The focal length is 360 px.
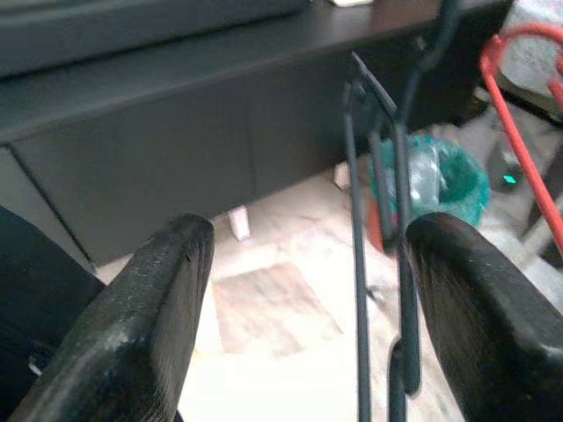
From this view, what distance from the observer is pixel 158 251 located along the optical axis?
0.241ft

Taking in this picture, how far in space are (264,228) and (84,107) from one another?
657 mm

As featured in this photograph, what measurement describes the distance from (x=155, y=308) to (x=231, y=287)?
3.110ft

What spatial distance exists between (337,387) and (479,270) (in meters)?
0.837

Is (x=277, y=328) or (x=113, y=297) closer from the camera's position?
(x=113, y=297)

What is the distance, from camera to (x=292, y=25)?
78.5 centimetres

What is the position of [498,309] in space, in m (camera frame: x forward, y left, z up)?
(0.061, -0.036, -0.017)

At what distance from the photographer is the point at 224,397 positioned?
0.794 meters

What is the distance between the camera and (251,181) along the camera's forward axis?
32.41 inches

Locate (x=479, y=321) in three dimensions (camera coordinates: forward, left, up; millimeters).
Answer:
(64, -35, -20)

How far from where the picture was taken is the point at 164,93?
58.8 centimetres

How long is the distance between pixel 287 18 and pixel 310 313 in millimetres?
713

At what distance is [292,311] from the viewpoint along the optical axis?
93.1 cm

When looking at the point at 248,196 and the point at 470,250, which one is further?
the point at 248,196

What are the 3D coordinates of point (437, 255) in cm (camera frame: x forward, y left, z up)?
(8.3, -3.5, -1.0)

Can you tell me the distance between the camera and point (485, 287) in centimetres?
6.5

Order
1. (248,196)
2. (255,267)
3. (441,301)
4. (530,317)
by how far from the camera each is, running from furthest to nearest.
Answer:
(255,267)
(248,196)
(441,301)
(530,317)

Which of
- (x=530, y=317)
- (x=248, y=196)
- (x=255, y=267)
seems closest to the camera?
(x=530, y=317)

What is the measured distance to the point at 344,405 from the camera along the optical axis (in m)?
0.782

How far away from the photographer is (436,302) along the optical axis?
0.276ft

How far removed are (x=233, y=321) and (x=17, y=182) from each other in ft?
1.857

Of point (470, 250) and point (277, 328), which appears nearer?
point (470, 250)

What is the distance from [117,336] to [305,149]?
2.689ft
